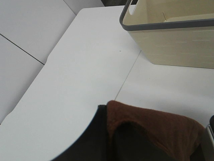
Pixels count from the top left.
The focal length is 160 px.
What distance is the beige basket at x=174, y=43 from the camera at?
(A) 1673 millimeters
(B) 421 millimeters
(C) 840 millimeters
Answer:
(B)
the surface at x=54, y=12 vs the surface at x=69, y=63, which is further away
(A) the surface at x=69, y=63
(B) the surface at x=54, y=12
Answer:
(B)
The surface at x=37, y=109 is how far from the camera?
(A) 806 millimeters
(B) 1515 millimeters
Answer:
(A)
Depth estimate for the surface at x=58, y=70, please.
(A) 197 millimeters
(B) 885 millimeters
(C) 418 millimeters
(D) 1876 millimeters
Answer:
(B)
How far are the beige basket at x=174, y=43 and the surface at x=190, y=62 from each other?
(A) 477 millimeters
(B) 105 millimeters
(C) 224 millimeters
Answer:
(B)
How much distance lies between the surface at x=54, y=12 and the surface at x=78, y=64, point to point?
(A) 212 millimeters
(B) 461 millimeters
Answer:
(B)
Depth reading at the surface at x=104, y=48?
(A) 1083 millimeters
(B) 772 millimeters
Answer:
(B)
